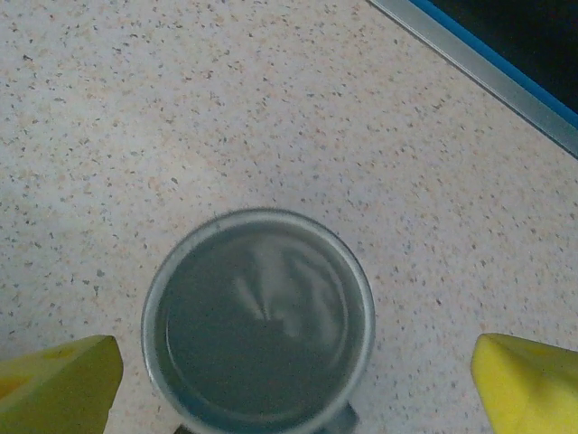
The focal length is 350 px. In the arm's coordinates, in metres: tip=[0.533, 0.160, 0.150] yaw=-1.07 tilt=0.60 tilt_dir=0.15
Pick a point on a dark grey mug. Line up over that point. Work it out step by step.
Dark grey mug: pixel (259, 316)
Where the gripper would land: (278, 332)
Offset right in the picture ≈ -0.006 m
Offset up in the picture ≈ 0.006 m
Picture right, in the arm's axes = (cos(yaw), sin(yaw)) = (cos(-1.07), sin(-1.07)) = (0.480, -0.877)
Picture up, in the arm's axes = (-sin(yaw), cos(yaw)) = (0.877, 0.480)
Move = offset right × picture right + offset up × picture up = -0.006 × (0.480, -0.877) + 0.006 × (0.877, 0.480) = (0.002, 0.008) m
Target = tip + move = (0.533, 0.160) + (0.002, 0.008) = (0.535, 0.168) m
Length of the move = √(0.002² + 0.008²) = 0.008 m
Lined up before the move (within 0.02 m)? 0.008 < 0.02, so yes
